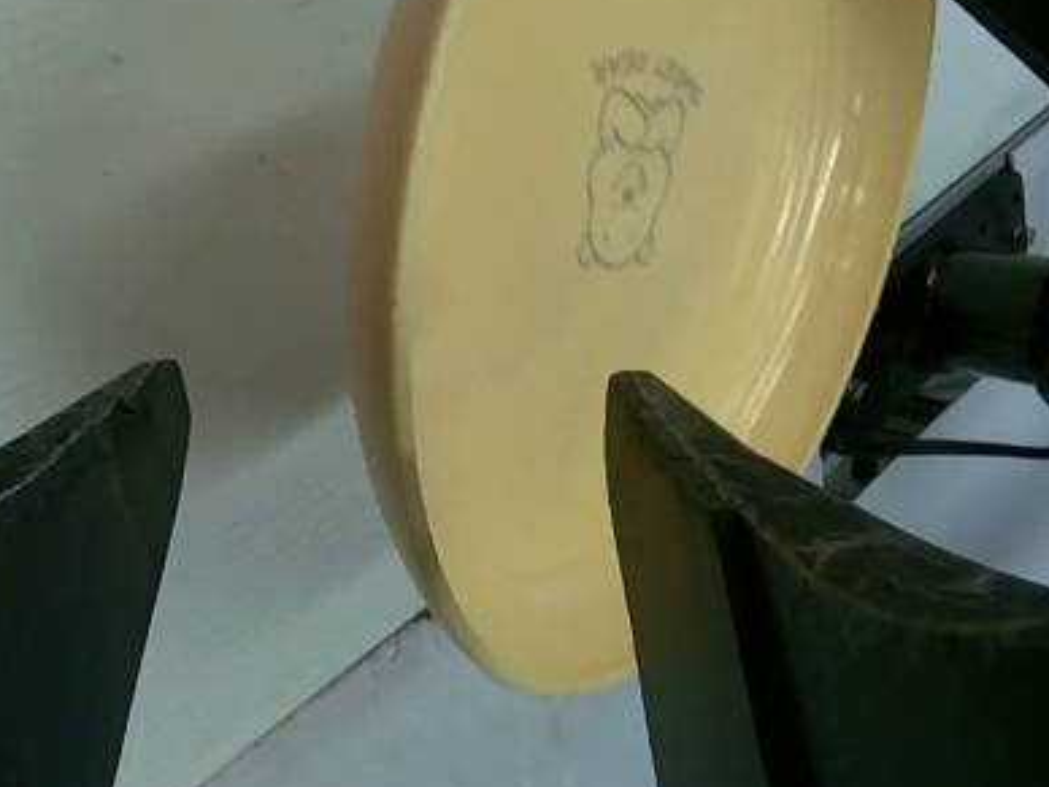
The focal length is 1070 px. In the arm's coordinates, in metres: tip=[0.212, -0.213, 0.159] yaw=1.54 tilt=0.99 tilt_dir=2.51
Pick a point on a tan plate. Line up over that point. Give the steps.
Tan plate: at (655, 66)
Going straight down, the gripper lands at: (28, 289)
Error right in the image ≈ 0.083 m
Error up in the image ≈ 0.051 m
Image right, in the arm's axes = (cos(yaw), sin(yaw)) = (cos(1.54), sin(1.54)) = (0.031, 1.000)
Image up, in the arm's axes = (-sin(yaw), cos(yaw)) = (-1.000, 0.031)
Move = error right * image right + error up * image up = 0.083 * (0.031, 1.000) + 0.051 * (-1.000, 0.031) = (-0.048, 0.085) m
Target = tip + move = (0.212, -0.213) + (-0.048, 0.085) = (0.164, -0.128) m
Length of the move = sqrt((-0.048)^2 + 0.085^2) = 0.098 m
Lined up already (within 0.02 m)? 0.098 >= 0.02, so no
